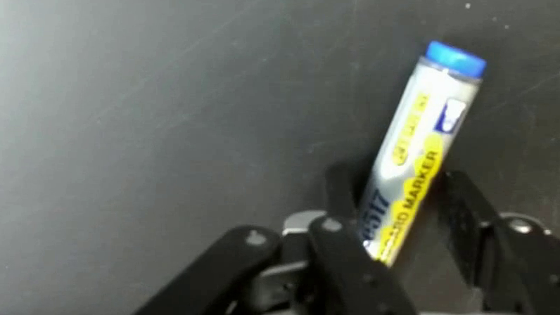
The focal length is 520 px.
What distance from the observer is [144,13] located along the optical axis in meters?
0.154

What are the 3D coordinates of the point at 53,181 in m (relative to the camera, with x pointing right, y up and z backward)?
(-0.074, -0.008, -0.173)

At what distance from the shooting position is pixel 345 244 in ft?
0.384

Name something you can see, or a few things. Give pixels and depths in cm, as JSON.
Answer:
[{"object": "marker", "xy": [414, 136], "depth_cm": 15.3}]

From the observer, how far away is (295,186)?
0.580 feet

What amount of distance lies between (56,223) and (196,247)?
0.156 feet

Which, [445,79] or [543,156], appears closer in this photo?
[445,79]

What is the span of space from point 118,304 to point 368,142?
0.108 m

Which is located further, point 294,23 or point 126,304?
point 126,304

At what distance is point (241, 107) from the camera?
0.165m

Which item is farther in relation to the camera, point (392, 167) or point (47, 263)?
point (47, 263)

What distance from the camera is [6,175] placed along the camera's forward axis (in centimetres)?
17.2

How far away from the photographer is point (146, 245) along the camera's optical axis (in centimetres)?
18.4

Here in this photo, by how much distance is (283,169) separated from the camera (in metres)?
0.174

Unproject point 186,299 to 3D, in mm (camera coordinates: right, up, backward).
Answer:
(-18, -27, -100)

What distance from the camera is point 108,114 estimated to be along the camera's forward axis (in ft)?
0.542

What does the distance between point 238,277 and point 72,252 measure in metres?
0.101

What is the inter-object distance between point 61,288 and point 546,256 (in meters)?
0.159
